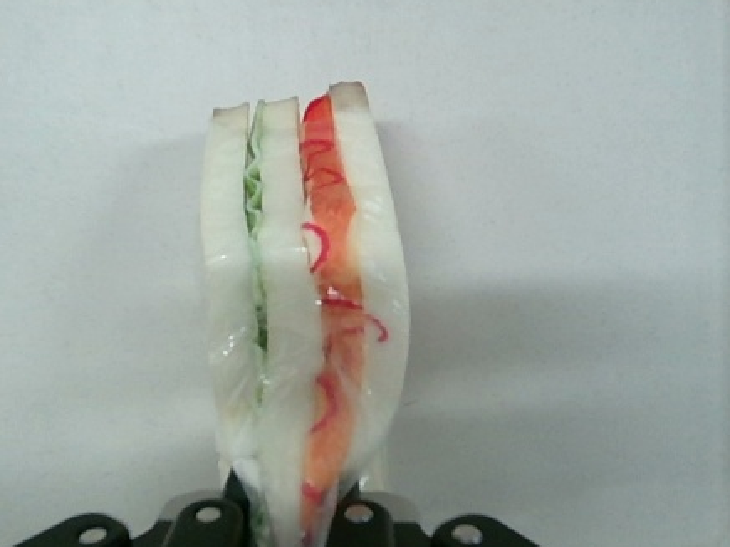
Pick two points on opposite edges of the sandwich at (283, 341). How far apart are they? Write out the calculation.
True size ≈ 4.7 cm
Opposite edges: (209, 346), (408, 334)
Size in pixels = √((408 - 209)² + (346 - 334)²) = 199 px
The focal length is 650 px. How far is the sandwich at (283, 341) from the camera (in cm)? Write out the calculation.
Depth = focal length × true size / size in pixels = 650 × 4.7 / 199 = 15.4 cm
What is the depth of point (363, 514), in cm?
11.7
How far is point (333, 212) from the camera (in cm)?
16.7
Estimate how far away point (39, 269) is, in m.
0.23
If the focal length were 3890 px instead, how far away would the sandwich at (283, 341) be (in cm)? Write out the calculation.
Depth = focal length × true size / size in pixels = 3890 × 4.7 / 199 = 91.9 cm
